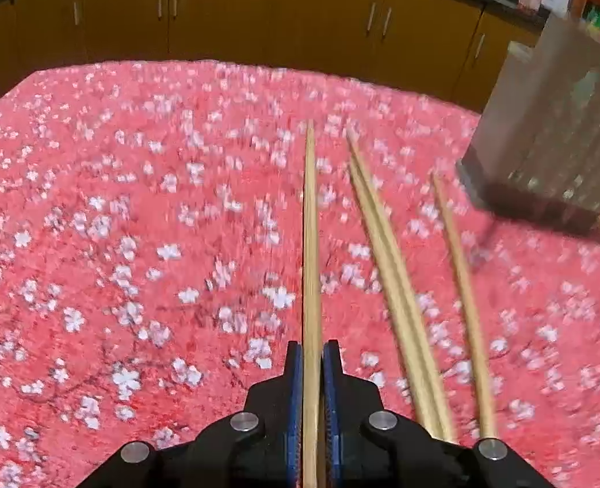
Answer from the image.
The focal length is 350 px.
point (255,91)-point (379,290) closer to camera = point (379,290)
point (400,14)-point (23,178) closer to camera = point (23,178)
point (480,111)-point (401,469) closer to camera = point (401,469)
point (229,69) depth from viewpoint = 31.1 cm
point (400,14) ↔ point (401,469) distance = 137.5 cm
point (229,69) to point (379,290) dist = 26.4 cm
